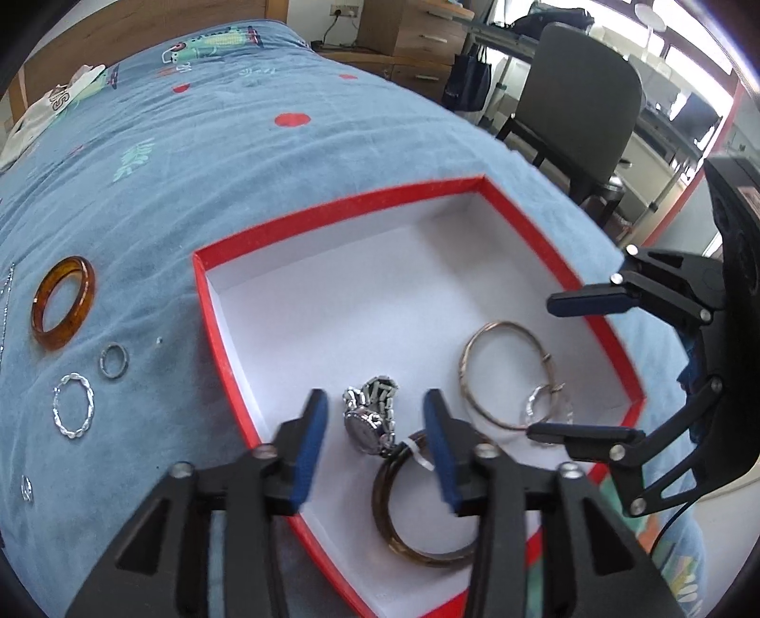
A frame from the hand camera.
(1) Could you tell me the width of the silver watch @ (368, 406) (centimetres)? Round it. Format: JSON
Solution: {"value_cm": 2}
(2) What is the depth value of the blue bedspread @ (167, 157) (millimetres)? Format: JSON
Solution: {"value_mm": 215}
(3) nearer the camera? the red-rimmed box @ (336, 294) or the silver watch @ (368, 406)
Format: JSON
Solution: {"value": "silver watch"}
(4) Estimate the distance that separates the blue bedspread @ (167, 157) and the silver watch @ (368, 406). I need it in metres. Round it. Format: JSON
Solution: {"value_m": 0.32}
